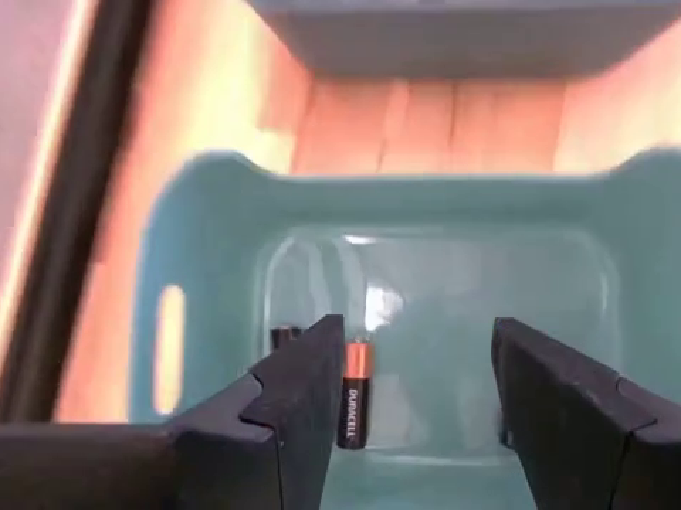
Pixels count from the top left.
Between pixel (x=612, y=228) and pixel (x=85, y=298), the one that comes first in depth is pixel (x=612, y=228).
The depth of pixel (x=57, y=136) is 24.9 cm.
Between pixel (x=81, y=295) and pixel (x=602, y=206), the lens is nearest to pixel (x=602, y=206).
